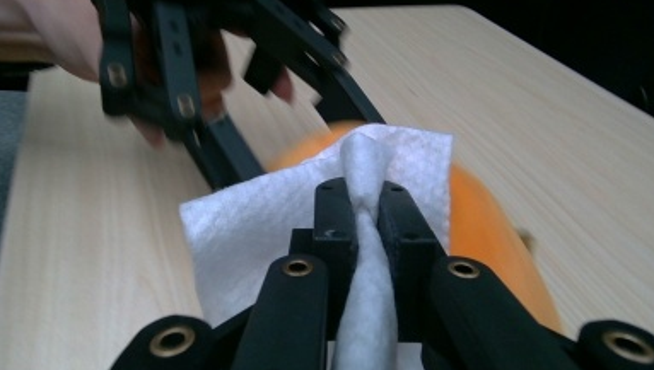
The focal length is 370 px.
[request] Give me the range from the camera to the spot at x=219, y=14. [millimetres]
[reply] Its depth is about 166 millimetres.
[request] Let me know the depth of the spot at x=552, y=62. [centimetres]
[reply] The camera is 49.6 centimetres from the spot at x=552, y=62.
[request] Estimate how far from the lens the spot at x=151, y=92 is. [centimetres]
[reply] Somewhere near 12.3 centimetres.
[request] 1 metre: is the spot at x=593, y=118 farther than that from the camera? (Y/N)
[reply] N
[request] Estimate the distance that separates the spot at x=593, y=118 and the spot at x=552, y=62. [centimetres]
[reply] Approximately 13.3 centimetres.
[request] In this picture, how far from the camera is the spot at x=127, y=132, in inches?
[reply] Close to 11.4 inches.
